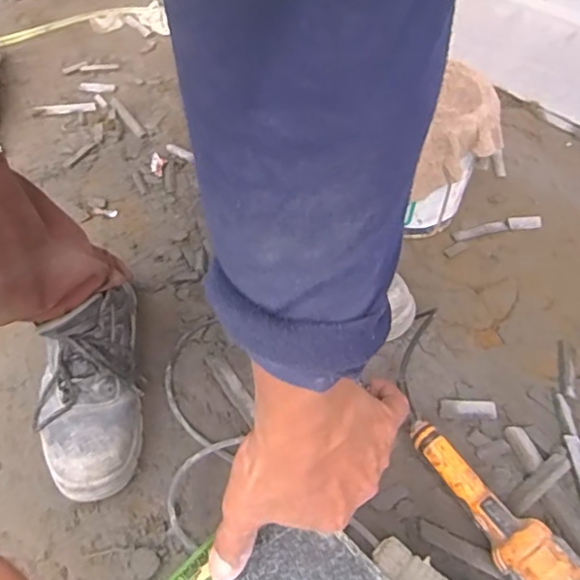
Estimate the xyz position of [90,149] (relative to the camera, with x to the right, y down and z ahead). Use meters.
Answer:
(-0.350, -0.246, 0.998)

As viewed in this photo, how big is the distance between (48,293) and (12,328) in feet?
0.848

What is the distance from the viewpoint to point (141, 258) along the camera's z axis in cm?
84.5

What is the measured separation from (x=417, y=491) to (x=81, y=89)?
947mm

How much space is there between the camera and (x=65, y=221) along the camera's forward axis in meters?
0.575

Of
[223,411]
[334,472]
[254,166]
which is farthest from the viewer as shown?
[223,411]

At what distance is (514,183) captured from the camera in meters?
0.951

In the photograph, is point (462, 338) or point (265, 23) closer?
point (265, 23)

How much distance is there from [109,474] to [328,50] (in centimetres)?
56.6

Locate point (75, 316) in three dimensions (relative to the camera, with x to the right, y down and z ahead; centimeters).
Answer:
(-22.4, 2.7, 59.9)

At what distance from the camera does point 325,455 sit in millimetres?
327

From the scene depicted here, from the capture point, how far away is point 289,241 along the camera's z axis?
7.90 inches

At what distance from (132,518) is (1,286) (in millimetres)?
297

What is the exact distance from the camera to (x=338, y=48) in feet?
0.487

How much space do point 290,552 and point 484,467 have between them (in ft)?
1.092

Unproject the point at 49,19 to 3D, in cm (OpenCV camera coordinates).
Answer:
(-53.9, -60.6, 126.0)

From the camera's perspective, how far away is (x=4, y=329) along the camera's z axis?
78.0 centimetres

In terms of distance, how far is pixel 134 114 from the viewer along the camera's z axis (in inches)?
41.84

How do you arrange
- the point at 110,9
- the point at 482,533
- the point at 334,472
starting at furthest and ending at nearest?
1. the point at 110,9
2. the point at 482,533
3. the point at 334,472

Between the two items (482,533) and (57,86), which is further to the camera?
(57,86)

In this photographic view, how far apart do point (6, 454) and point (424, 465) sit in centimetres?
47.8

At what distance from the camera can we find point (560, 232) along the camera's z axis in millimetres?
896
